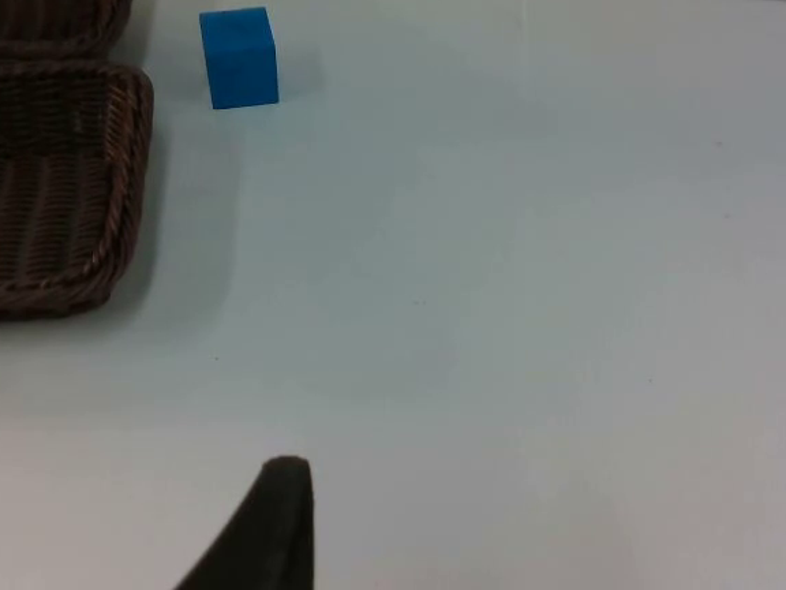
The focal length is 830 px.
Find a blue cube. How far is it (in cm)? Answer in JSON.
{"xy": [239, 58], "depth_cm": 57.9}
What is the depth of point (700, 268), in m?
0.517
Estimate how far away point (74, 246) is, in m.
0.503
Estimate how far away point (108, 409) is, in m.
0.445
